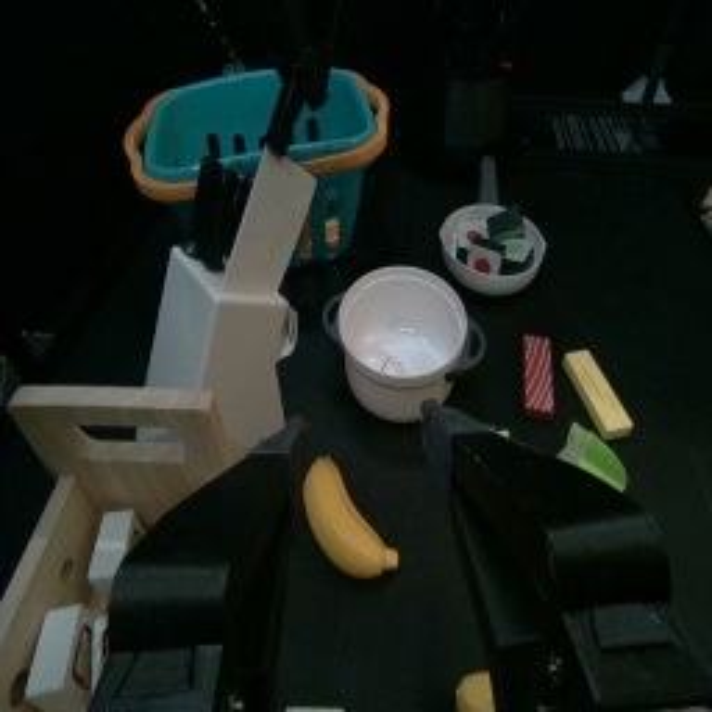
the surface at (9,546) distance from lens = 33.6 centimeters
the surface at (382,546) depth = 30.9 centimeters
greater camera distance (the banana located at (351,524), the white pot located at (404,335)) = The white pot
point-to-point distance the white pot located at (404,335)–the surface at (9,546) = 35.5 centimeters
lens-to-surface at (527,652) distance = 9.9 centimeters
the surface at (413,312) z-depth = 42.5 centimeters
